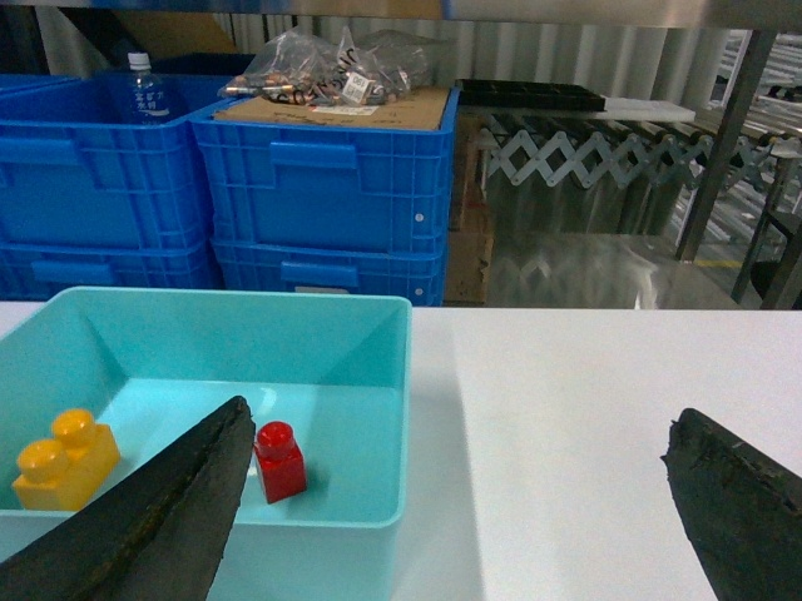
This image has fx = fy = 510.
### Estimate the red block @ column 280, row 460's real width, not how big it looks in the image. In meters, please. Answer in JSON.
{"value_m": 0.030}

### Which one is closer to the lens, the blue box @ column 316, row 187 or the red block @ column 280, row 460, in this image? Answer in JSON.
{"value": "red block"}

